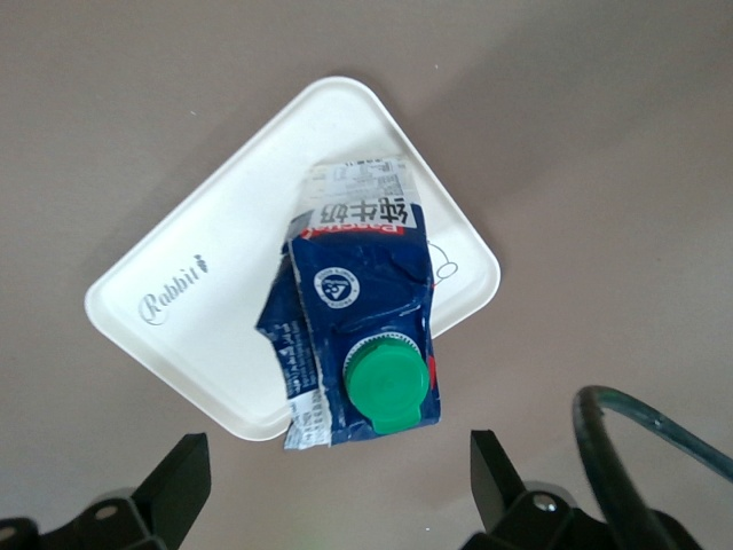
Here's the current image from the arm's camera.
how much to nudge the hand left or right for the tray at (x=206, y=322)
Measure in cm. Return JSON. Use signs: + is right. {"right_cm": -13.0}
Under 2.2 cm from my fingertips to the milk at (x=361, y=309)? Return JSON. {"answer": false}
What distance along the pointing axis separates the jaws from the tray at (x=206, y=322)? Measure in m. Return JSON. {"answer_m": 0.226}
